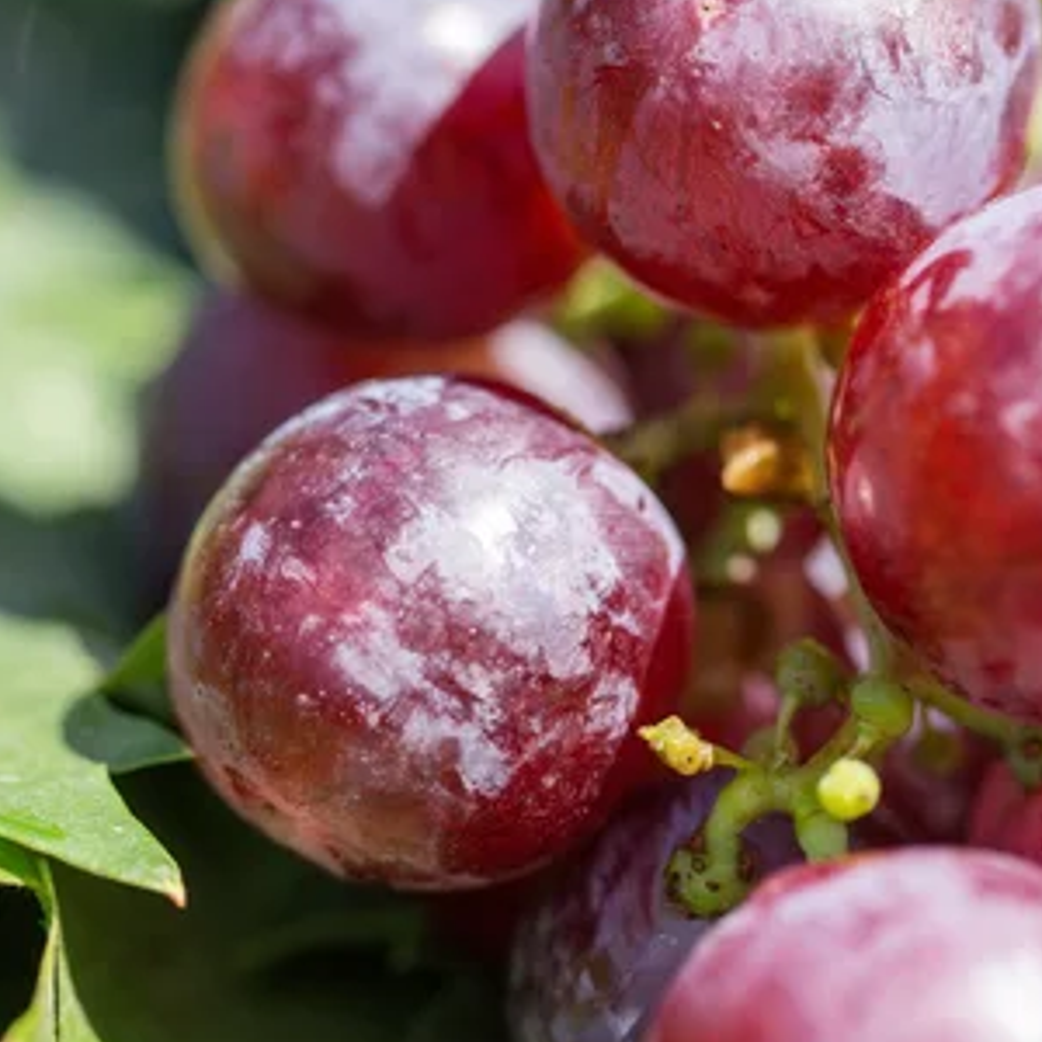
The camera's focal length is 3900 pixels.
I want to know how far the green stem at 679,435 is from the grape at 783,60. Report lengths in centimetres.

2.1 centimetres

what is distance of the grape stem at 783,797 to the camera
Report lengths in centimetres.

16.2 centimetres

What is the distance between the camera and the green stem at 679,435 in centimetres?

18.1 centimetres

